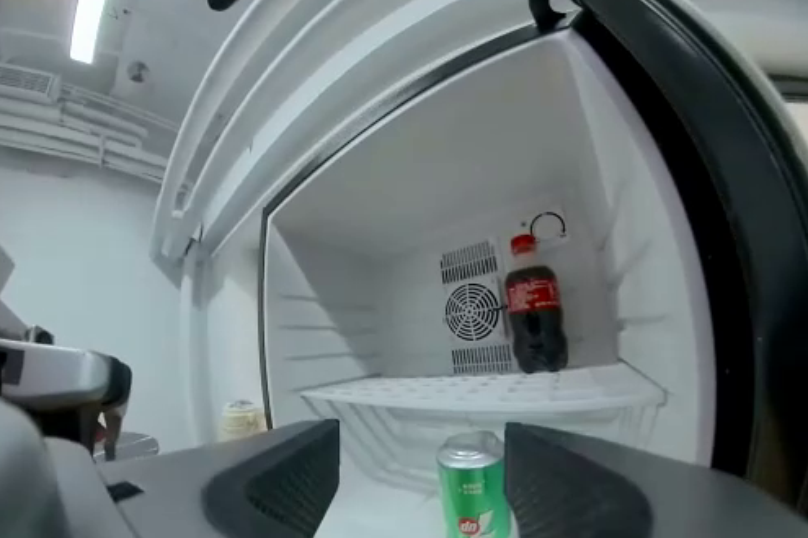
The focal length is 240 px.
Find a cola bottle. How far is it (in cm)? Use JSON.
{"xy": [532, 292], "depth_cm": 25.1}
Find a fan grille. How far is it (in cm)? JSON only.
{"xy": [472, 310], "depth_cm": 33.8}
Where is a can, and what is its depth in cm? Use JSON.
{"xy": [472, 468], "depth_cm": 18.0}
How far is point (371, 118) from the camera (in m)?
0.185
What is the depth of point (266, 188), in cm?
122.9
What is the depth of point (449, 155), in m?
0.220
